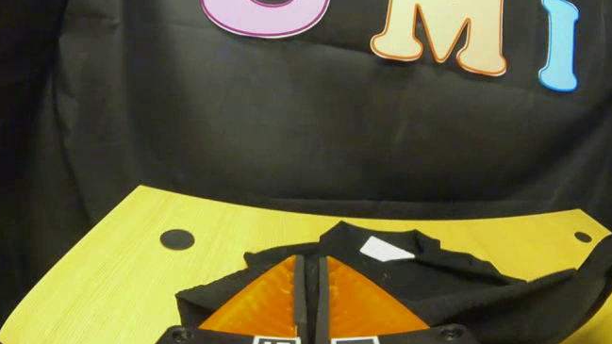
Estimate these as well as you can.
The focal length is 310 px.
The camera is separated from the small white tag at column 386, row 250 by 43.4 cm.
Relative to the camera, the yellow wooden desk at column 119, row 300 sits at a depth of 26.4 cm.
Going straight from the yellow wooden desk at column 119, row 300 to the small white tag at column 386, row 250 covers 37.3 cm.
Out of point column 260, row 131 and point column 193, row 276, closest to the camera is point column 193, row 276.
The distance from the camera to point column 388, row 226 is 52.2 cm.
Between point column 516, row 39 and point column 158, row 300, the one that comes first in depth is point column 158, row 300.
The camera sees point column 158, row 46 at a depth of 48.3 cm.
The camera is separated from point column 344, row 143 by 56.4 cm.
